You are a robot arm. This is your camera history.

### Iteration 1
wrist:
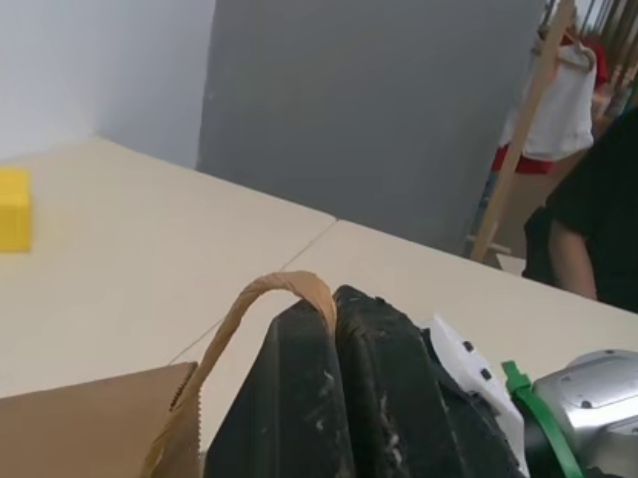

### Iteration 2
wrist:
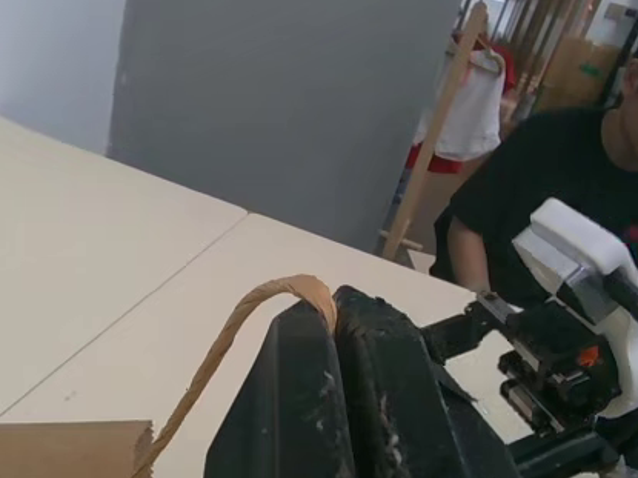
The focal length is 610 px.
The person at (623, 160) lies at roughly 96 cm from the camera.
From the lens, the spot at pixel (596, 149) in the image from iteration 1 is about 106 cm away.
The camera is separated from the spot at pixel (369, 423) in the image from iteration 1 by 6 cm.
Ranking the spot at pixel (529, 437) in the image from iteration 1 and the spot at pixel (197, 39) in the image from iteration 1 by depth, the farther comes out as the spot at pixel (197, 39) in the image from iteration 1.
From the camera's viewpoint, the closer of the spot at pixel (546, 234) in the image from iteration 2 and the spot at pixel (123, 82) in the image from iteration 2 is the spot at pixel (546, 234) in the image from iteration 2.
